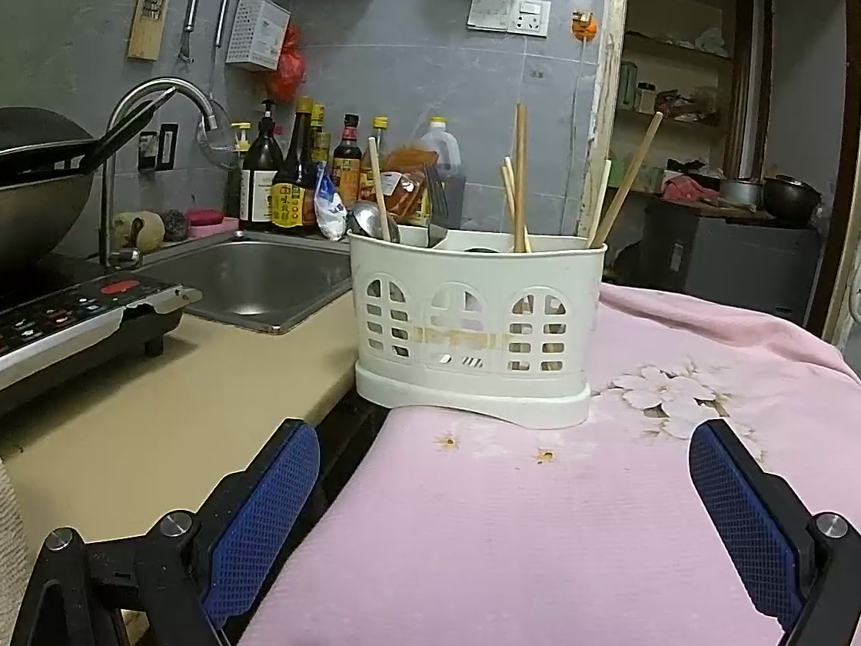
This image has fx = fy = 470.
Input: Depth check: which is nearer the camera, the sink or the white slotted utensil caddy?
Output: The white slotted utensil caddy.
Input: Does a 10 in opening suffice to grasp the white slotted utensil caddy across its width?
Output: Yep.
Input: Between the fork and the beige counter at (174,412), which is further from where the shot was taken?
Output: It would be the fork.
Input: How far is it from the sink at (259,281) over to the white slotted utensil caddy at (478,324) in inches?
Output: Somewhere around 25.3 in.
Input: Range to the pink floral cloth in inches?
Output: Roughly 7.3 in from the viewpoint.
Input: How far away from the viewer does the spoon sit in inches?
Output: 13.1 in from the camera.
